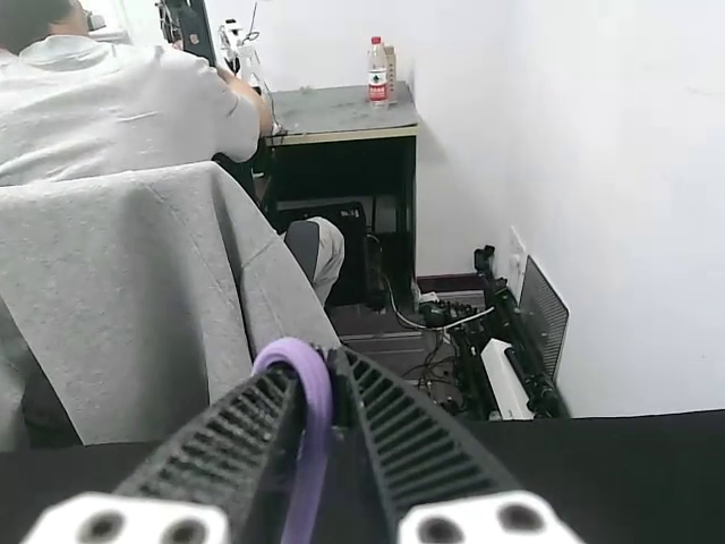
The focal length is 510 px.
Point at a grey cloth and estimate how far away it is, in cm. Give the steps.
Pixel: (137, 295)
Edges: (26, 340), (262, 218)
Size in the image = √((262 - 26)² + (340 - 218)²) = 266 px
Actual size ≈ 30.7 cm
Depth = focal length · actual size / size in the image = 510 · 30.7 / 266 = 58.9 cm
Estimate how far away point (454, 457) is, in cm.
9.2
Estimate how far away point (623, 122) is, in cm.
90.5
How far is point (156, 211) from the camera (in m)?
0.565
